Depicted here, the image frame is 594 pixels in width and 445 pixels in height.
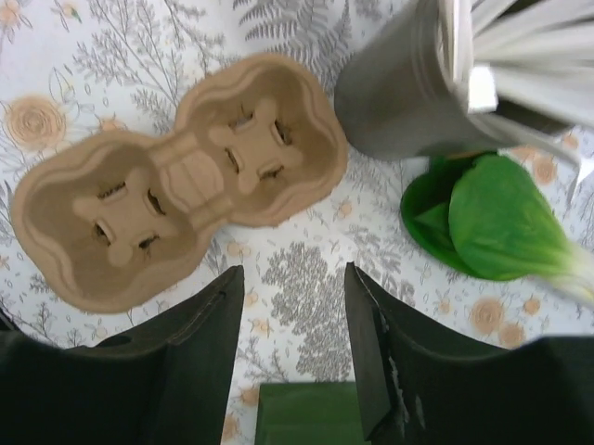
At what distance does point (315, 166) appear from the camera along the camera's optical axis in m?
0.270

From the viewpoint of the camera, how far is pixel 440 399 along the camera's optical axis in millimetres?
54

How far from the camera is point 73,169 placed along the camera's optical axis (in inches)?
8.59

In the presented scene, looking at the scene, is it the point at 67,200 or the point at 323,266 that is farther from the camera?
the point at 323,266

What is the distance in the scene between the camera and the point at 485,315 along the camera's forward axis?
37.5 centimetres

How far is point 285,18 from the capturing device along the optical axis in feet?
0.993

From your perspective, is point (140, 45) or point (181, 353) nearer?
point (181, 353)

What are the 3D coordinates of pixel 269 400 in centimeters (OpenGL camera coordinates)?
(-2.5, -15.8, -32.9)

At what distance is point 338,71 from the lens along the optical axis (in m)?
0.316

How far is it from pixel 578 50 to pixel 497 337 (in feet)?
0.952

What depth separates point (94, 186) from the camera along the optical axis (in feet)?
0.801

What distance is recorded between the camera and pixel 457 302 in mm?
366

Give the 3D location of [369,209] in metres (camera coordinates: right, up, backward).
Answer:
(0.067, 0.016, -0.337)

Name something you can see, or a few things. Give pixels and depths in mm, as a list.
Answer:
- carrier (176, 185): 232 mm
- green bag (306, 413): 309 mm
- green leaf (501, 218): 287 mm
- grey holder (408, 93): 203 mm

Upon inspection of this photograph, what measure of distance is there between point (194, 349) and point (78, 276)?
188 millimetres

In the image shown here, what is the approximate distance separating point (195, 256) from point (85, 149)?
0.092 metres

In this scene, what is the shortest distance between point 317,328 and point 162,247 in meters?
0.162
